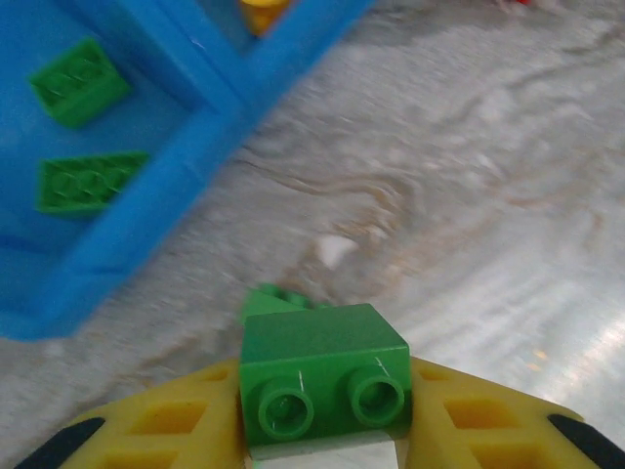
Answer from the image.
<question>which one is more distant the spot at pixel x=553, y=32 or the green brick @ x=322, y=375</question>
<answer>spot at pixel x=553, y=32</answer>
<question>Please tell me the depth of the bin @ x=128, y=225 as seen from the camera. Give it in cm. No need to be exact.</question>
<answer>19</answer>
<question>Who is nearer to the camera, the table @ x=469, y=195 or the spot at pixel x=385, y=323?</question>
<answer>spot at pixel x=385, y=323</answer>
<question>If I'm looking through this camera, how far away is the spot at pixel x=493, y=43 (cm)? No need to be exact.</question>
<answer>24</answer>
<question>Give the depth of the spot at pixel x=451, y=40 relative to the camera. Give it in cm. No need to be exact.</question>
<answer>24</answer>
